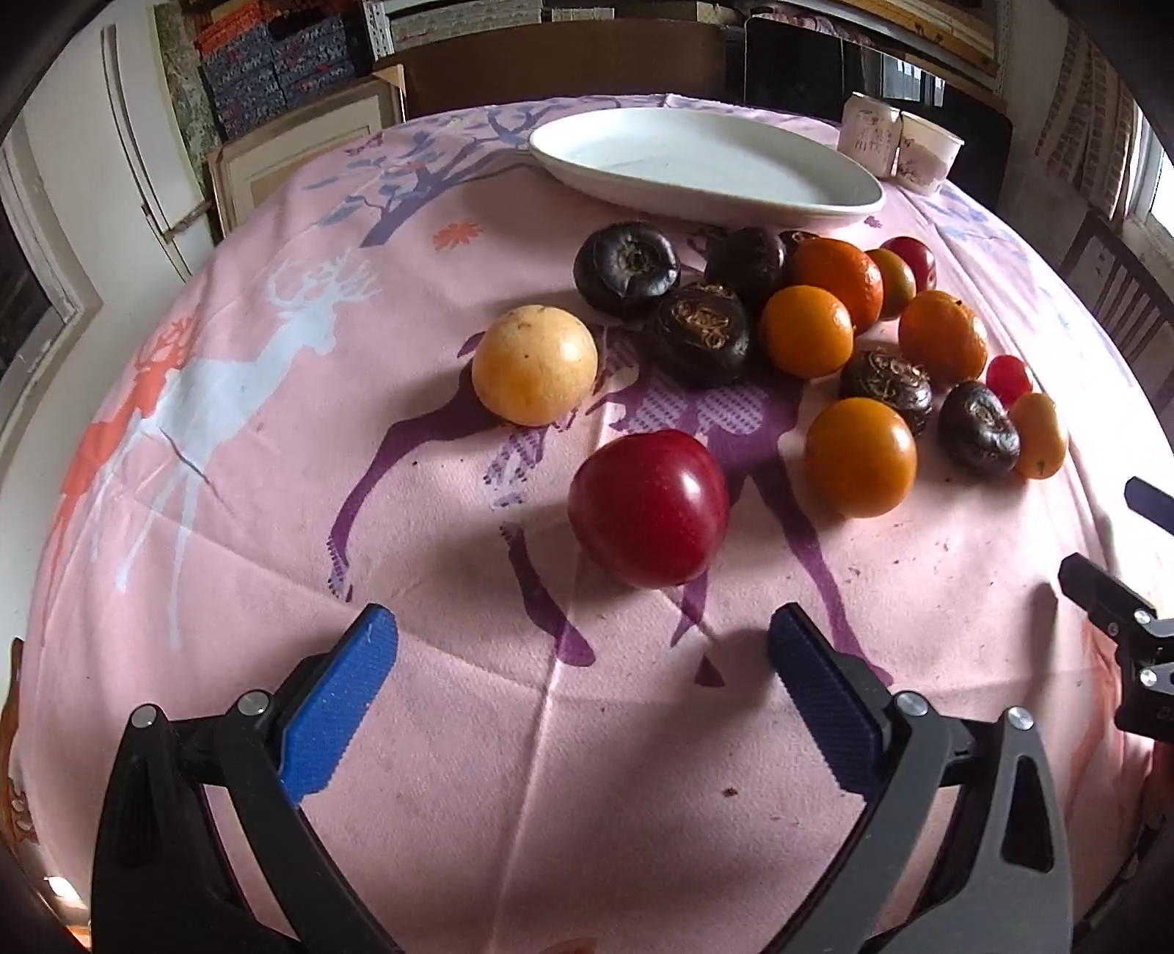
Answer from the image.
1. Is the red plum narrow enough for gripper fingers that max out at 8.6 centimeters?
a: Yes
b: No
a
2. Using the wrist camera's axes, express the position of the yellow fruit seen at (533, 365) relative to the red plum seen at (649, 508) as left/right, up/down and forward/back distances.
a: left 2.9 centimeters; up 4.1 centimeters; forward 3.7 centimeters
b: right 2.9 centimeters; down 4.1 centimeters; forward 3.7 centimeters
c: left 2.9 centimeters; down 4.1 centimeters; forward 3.7 centimeters
d: right 2.9 centimeters; up 4.1 centimeters; forward 3.7 centimeters
a
3. With an aperture of 9.6 centimeters, is the gripper wide enough for the yellow fruit seen at (533, 365)?
a: No
b: Yes
b
